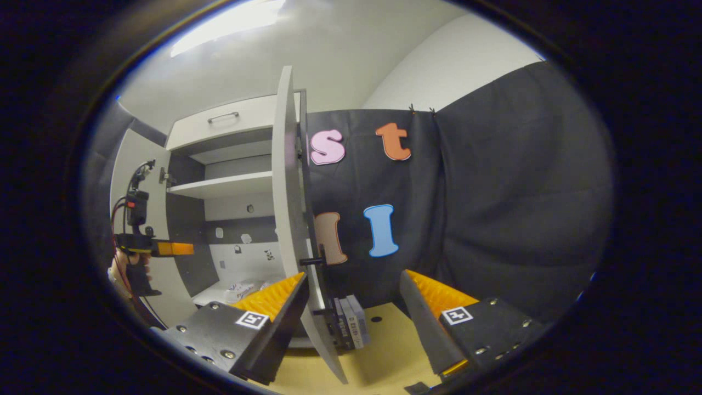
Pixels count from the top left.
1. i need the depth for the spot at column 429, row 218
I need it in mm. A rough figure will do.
914
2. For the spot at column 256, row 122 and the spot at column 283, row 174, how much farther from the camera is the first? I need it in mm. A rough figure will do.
245
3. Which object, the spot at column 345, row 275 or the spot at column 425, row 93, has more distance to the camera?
spot at column 425, row 93
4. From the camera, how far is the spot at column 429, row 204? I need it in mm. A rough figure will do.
919
